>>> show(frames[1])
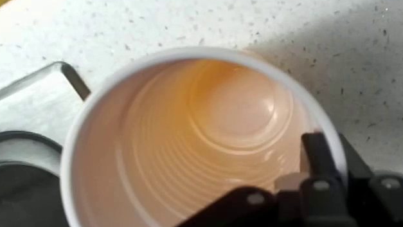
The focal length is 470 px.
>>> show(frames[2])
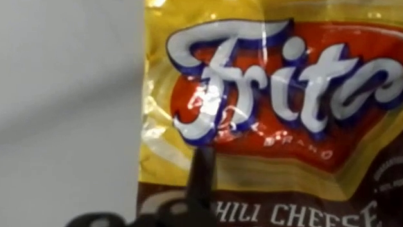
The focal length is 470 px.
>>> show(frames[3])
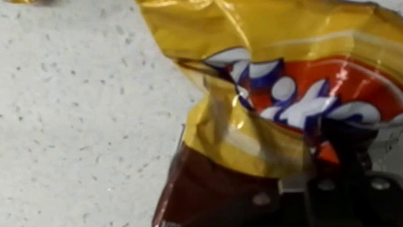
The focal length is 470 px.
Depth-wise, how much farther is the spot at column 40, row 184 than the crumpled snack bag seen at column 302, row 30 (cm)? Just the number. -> 10.3
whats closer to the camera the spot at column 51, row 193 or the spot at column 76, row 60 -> spot at column 76, row 60
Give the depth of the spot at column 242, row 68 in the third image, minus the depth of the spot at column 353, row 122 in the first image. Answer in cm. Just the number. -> -12.6
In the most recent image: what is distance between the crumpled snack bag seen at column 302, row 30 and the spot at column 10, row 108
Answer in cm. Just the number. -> 14.4
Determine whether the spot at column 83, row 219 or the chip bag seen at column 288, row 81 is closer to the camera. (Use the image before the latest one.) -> spot at column 83, row 219
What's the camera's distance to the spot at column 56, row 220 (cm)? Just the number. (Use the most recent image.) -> 24.8
